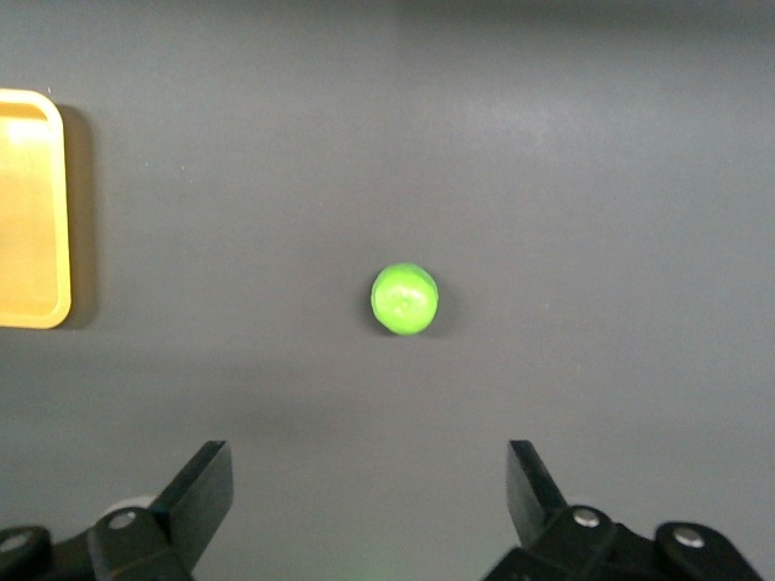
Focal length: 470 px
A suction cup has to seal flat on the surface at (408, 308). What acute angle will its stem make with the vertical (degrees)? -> 1
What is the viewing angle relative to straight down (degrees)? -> 8
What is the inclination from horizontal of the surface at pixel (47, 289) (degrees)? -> 1
